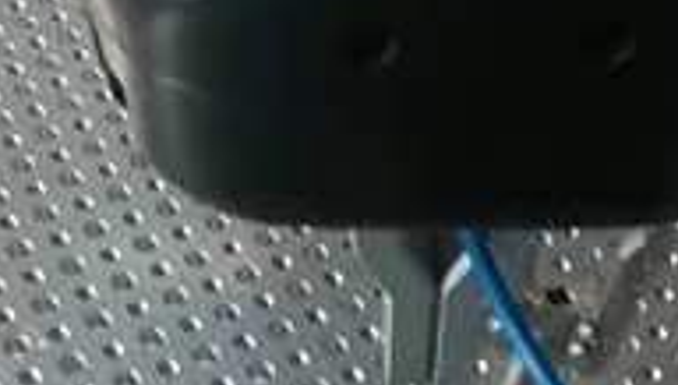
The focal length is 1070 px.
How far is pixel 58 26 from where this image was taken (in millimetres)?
484

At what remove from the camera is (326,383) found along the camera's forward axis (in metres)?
0.36

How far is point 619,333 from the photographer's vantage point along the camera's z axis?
0.775ft

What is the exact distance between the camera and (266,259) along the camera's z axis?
398mm

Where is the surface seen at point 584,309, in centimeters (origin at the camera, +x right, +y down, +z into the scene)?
(5.4, 2.6, 23.5)

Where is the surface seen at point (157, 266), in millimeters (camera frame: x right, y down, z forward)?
(-66, 27, 392)

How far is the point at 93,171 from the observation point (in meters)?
0.42

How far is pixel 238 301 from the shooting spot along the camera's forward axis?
1.253 feet

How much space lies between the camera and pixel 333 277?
0.40m

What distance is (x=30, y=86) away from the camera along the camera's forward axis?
1.493 feet

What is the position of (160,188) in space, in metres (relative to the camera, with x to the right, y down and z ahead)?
(-0.069, -0.001, 0.420)

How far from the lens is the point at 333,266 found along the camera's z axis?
15.68 inches
